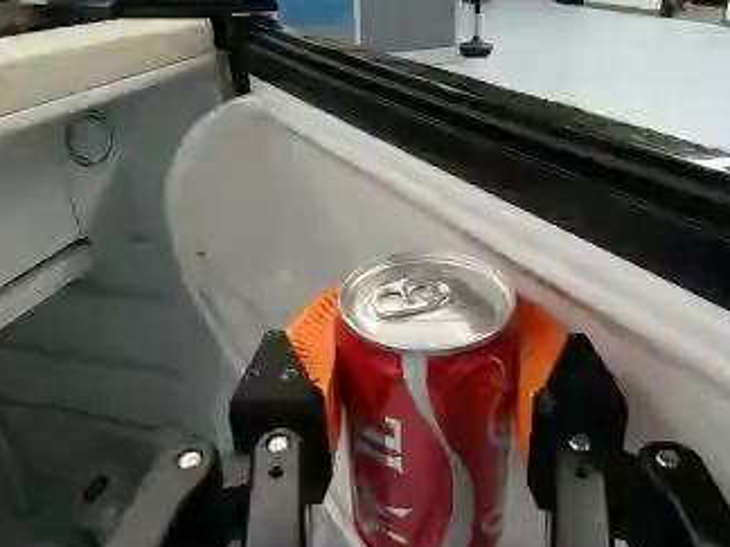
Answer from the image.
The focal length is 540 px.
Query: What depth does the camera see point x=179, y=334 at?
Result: 49.3 cm
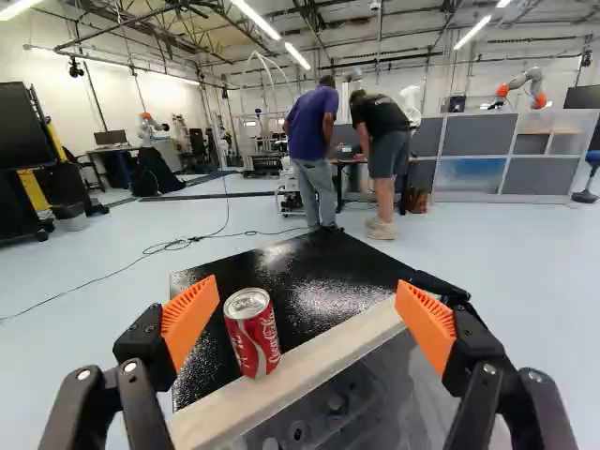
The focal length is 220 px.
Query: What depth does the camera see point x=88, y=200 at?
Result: 347.9 cm
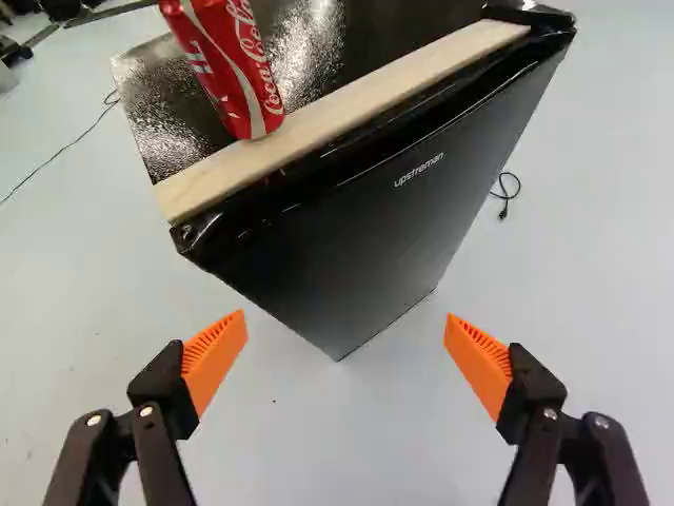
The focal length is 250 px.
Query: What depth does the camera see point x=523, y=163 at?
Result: 124.8 cm
